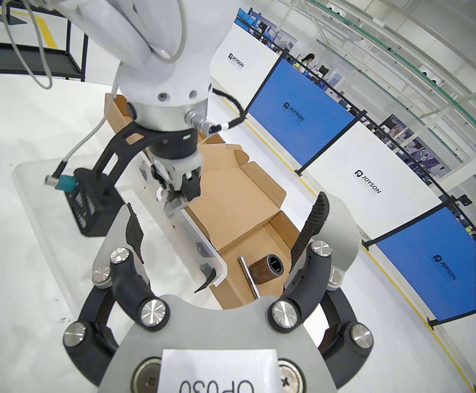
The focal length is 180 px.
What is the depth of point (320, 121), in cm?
244.3
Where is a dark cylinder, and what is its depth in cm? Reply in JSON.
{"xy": [270, 268], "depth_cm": 38.2}
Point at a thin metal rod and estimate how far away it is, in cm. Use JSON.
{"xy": [242, 261], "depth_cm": 43.1}
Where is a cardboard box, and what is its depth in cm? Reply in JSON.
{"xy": [237, 212], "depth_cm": 45.7}
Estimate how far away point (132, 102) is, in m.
0.148
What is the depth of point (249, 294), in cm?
39.7
